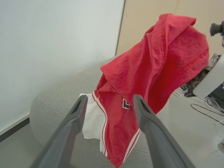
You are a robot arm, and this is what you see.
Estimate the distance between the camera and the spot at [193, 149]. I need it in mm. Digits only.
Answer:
817
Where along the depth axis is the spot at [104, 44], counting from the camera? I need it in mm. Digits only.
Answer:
1343
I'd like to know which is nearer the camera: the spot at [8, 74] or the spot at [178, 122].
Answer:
spot at [8, 74]
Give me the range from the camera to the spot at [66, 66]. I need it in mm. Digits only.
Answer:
878
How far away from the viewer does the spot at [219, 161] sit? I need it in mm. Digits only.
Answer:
750
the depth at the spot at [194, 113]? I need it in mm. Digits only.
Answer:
1212
